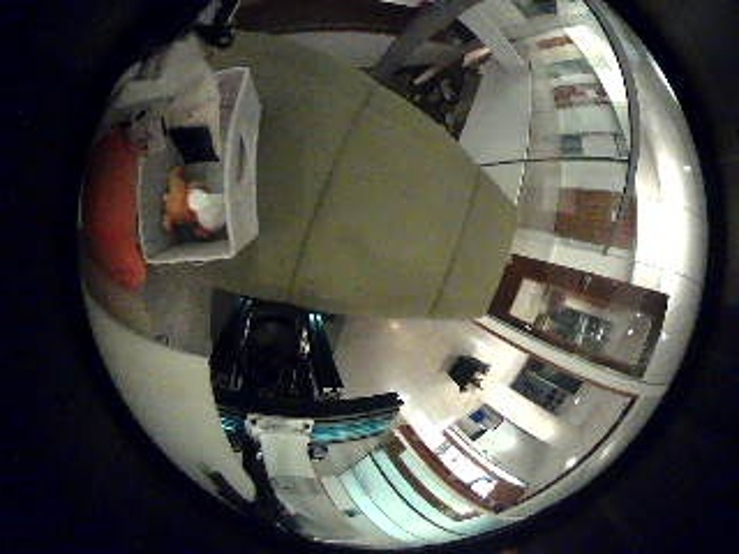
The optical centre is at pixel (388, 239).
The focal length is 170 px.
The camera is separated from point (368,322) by 1.103m.
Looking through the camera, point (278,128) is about 0.344m away.
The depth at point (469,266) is 0.787m.
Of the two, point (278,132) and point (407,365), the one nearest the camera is point (278,132).
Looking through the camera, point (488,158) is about 2.553m away.
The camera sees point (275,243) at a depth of 0.394m.
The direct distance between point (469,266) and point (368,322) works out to 0.766m.
